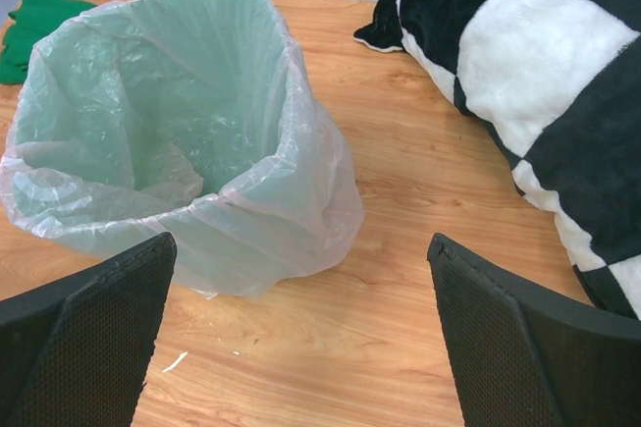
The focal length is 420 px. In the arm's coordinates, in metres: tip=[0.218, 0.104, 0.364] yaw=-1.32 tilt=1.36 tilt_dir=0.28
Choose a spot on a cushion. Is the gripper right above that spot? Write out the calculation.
Cushion: pixel (573, 46)
Going straight down, the gripper lands at: (353, 358)
Gap right in the image ≈ 0.207 m
Gap up in the image ≈ 0.223 m
Image right, in the arm's axes = (cos(yaw), sin(yaw)) = (cos(-1.32), sin(-1.32)) = (0.248, -0.969)
Image up, in the arm's axes = (-sin(yaw), cos(yaw)) = (0.969, 0.248)
Move = gap right × image right + gap up × image up = 0.207 × (0.248, -0.969) + 0.223 × (0.969, 0.248) = (0.267, -0.145) m
New position = tip + move = (0.218, 0.104) + (0.267, -0.145) = (0.485, -0.041) m
Distance to move = √(0.267² + (-0.145)²) = 0.304 m
Lined up (within 0.02 m)? 0.304 ≥ 0.02, so no
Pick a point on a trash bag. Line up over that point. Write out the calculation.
Trash bag: pixel (175, 136)
Going straight down, the gripper lands at: (353, 358)
Gap right in the image ≈ -0.195 m
Gap up in the image ≈ 0.234 m
Image right, in the arm's axes = (cos(yaw), sin(yaw)) = (cos(-1.32), sin(-1.32)) = (0.248, -0.969)
Image up, in the arm's axes = (-sin(yaw), cos(yaw)) = (0.969, 0.248)
Move = gap right × image right + gap up × image up = -0.195 × (0.248, -0.969) + 0.234 × (0.969, 0.248) = (0.178, 0.247) m
New position = tip + move = (0.218, 0.104) + (0.178, 0.247) = (0.396, 0.351) m
Distance to move = √(0.178² + 0.247²) = 0.304 m
Lined up already (within 0.02 m)? 0.304 ≥ 0.02, so no
